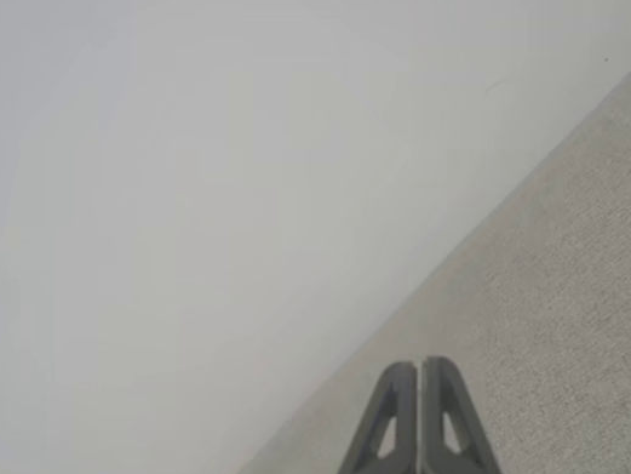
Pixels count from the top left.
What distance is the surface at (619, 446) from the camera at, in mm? 200 millimetres
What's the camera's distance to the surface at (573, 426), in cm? 22 centimetres
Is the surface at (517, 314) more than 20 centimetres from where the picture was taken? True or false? true
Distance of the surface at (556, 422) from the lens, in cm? 23 centimetres
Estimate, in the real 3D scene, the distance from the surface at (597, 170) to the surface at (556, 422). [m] 0.15 metres
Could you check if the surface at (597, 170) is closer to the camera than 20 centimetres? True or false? false
